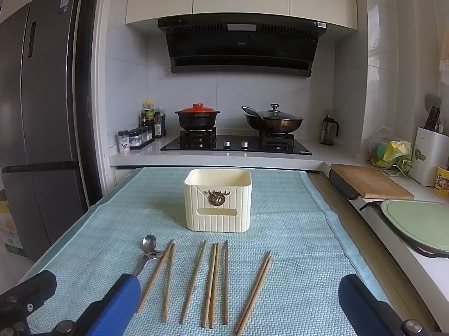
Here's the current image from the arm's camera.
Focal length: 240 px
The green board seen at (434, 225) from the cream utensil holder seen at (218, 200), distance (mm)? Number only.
590
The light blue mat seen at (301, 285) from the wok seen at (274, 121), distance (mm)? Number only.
920
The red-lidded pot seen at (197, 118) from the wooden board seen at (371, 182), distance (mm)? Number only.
908
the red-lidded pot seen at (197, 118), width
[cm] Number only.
20.7
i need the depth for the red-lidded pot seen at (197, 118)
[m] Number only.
1.210
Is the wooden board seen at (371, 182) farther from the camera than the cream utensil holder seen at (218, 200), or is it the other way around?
wooden board
